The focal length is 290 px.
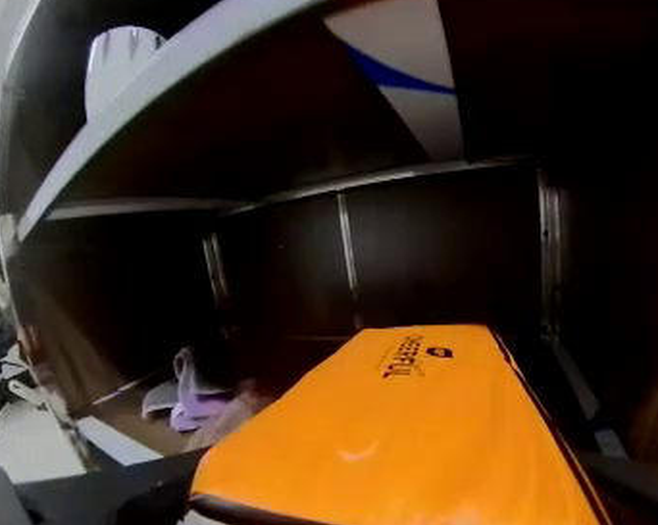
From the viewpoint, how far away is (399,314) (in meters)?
0.527

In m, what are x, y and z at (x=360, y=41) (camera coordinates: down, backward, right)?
(-0.107, -0.124, 0.010)

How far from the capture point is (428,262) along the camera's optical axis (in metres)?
0.486

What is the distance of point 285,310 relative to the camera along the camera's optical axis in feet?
2.164

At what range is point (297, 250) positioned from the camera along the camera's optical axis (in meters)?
0.613

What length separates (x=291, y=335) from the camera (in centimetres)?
66.3

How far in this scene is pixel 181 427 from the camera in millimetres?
324

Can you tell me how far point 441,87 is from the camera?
174 millimetres

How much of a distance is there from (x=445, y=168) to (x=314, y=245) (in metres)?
0.289

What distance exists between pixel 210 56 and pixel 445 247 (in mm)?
431

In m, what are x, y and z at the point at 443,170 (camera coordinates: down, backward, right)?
(-0.156, -0.443, 0.181)

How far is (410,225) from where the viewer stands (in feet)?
1.606

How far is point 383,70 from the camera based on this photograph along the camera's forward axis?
15.4cm

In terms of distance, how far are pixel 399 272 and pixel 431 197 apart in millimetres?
146

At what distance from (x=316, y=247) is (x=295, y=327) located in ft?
0.644

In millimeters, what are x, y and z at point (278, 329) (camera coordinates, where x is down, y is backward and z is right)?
(156, -680, -123)
